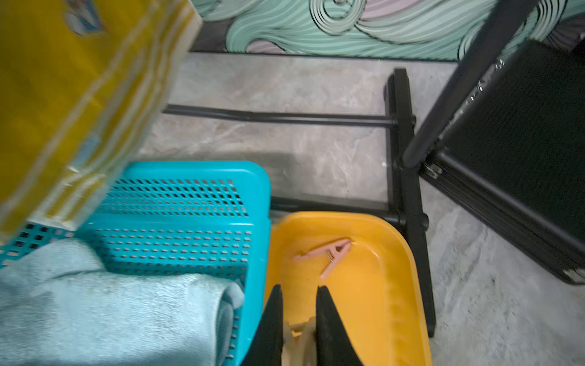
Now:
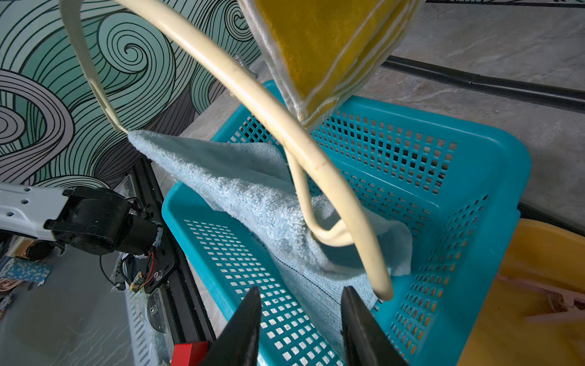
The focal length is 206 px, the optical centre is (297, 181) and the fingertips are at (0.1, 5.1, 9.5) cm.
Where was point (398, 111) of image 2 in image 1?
[179, 165]
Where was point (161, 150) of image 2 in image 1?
out of view
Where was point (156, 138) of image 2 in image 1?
out of view
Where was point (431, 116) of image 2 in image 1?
[205, 165]
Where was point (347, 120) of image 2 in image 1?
[138, 183]
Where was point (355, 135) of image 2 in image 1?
[155, 195]
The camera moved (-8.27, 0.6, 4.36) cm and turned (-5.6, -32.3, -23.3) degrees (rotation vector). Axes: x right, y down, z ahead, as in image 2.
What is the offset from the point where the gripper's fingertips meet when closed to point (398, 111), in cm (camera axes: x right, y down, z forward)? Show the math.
Same point in image 1: (179, 165)
Lens distortion: small
With the camera's turn undone = (179, 165) rotated by (5.6, 32.3, 23.3) degrees = (320, 129)
Shift in x = 320 - 398 = -78 px
Pixels from centre = 320 - 297 = 23 px
Depth = (focal length * move right - pixels from centre * move ahead) / shift = (206 * (-8.27) - 23 * 4.36) / (-78) = (-1703.62 - 100.28) / (-78) = -1803.9 / (-78) = 23.1 cm
Right of the camera: about 11.3 cm
Down from the camera: about -7.3 cm
Offset = (right, down, depth) - fingertips = (11.3, -7.3, 23.1) - (0.1, 5.1, 9.5) = (11.2, -12.4, 13.6) cm
Between the fingers? no
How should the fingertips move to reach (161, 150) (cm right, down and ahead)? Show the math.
Same point in image 1: out of view, so can't triangulate
Estimated depth: about 20.9 cm
Right of the camera: about -13.9 cm
Down from the camera: about -2.9 cm
Offset = (right, down, depth) - fingertips = (-13.9, -2.9, 20.9) - (0.1, 5.1, 9.5) = (-14.0, -8.0, 11.4) cm
Between the fingers? no
